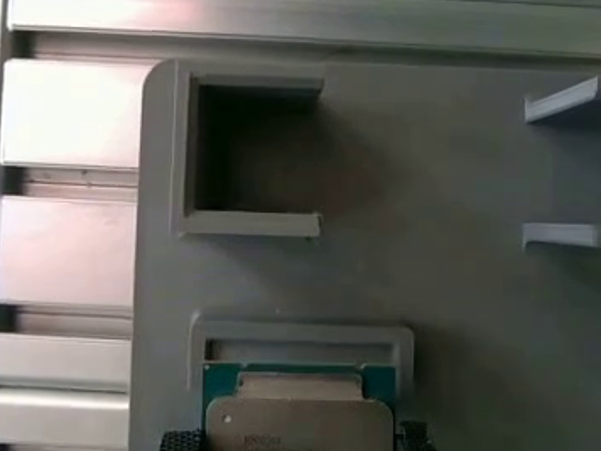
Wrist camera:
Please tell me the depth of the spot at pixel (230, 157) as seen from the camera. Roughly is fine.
The camera sees the spot at pixel (230, 157) at a depth of 18 centimeters.
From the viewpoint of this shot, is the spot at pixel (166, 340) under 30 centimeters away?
yes
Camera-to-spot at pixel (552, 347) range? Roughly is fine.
Along the camera's viewing axis, the spot at pixel (552, 347) is 19 centimeters out.
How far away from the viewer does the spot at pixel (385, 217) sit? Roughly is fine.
The spot at pixel (385, 217) lies at roughly 19 centimeters from the camera.
